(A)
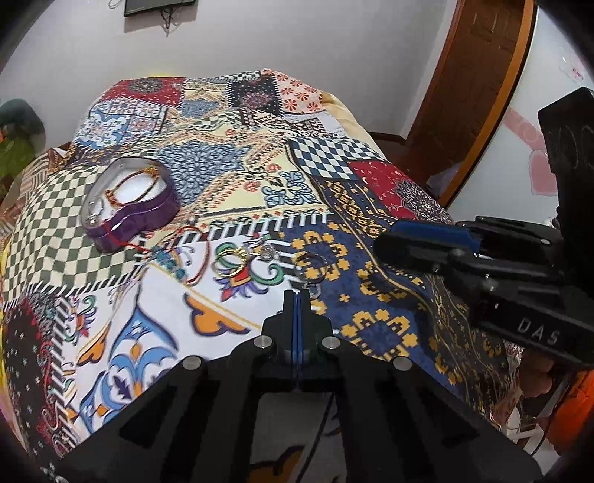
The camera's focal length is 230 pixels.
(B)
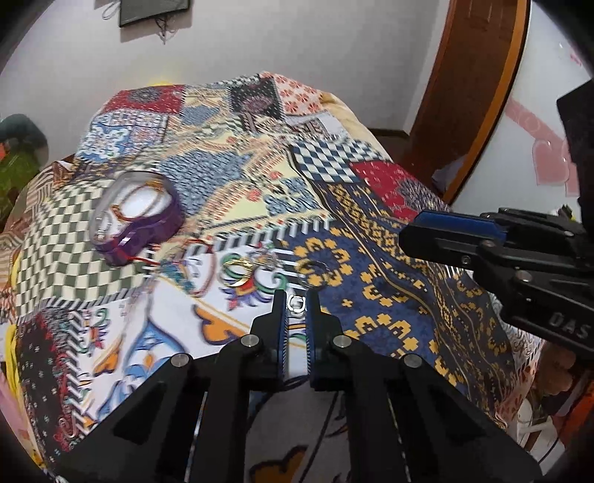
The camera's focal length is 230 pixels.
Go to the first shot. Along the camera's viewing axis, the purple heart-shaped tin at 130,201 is 0.16 m out.
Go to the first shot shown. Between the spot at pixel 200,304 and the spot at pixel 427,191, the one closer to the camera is the spot at pixel 200,304.
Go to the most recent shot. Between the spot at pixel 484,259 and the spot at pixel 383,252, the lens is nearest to the spot at pixel 484,259.
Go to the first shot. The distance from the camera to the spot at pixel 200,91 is 0.52 m.
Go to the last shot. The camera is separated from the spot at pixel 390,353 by 0.11 m.
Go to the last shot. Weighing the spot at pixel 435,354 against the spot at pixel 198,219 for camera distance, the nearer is the spot at pixel 435,354.
